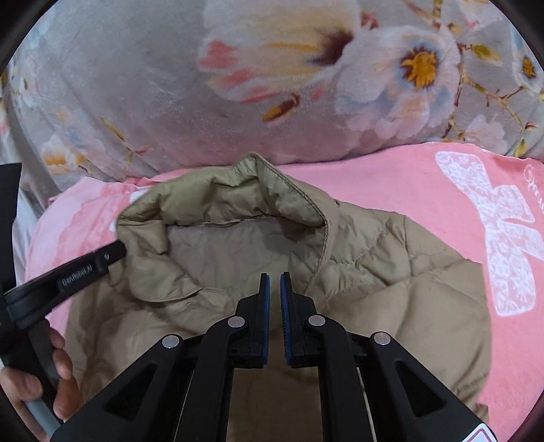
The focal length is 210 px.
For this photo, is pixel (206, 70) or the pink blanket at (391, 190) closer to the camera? pixel (206, 70)
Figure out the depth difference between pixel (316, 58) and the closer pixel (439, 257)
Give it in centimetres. 3.1
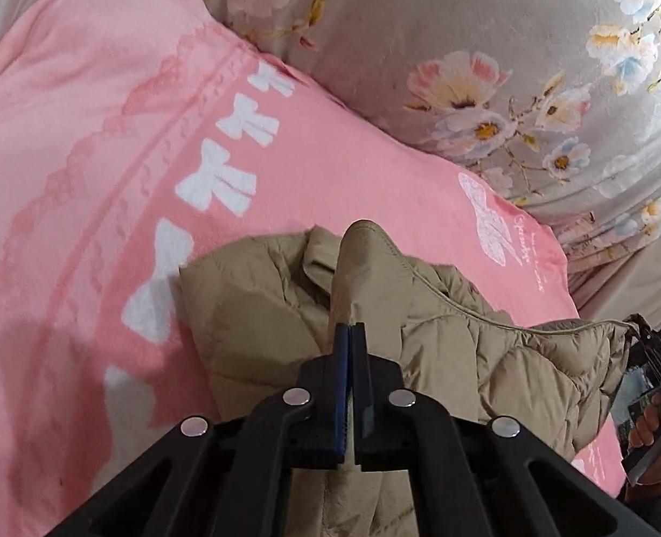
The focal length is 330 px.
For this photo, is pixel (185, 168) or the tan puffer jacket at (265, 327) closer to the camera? tan puffer jacket at (265, 327)
